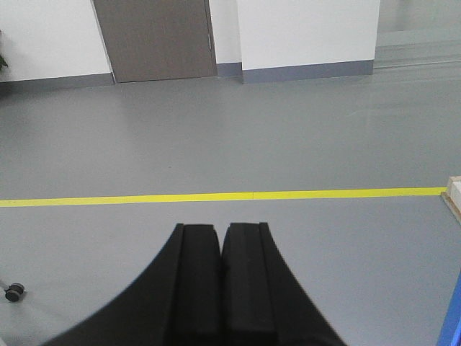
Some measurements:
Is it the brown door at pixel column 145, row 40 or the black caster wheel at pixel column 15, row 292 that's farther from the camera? Farther: the brown door
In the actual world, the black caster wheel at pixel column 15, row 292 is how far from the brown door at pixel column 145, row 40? My estimate is 2240 millimeters.
